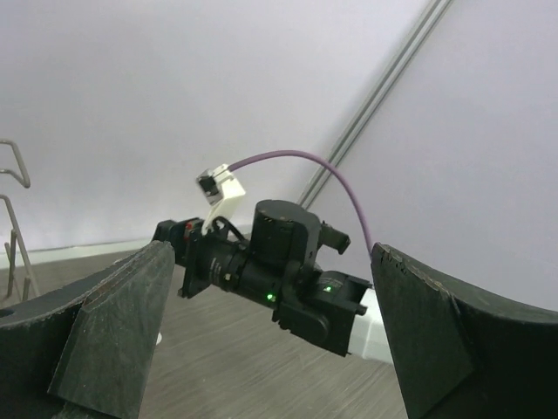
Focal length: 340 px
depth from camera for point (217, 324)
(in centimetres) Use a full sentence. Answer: Point (217, 324) sits 59.3 cm from the camera.
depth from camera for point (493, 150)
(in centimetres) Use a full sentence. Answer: Point (493, 150) sits 64.6 cm from the camera.
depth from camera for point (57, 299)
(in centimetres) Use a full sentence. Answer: Point (57, 299) sits 8.5 cm from the camera.
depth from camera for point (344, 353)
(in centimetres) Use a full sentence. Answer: Point (344, 353) sits 33.8 cm from the camera.
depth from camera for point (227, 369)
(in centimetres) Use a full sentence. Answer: Point (227, 369) sits 53.6 cm from the camera.
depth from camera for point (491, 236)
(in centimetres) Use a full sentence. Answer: Point (491, 236) sits 65.4 cm from the camera.
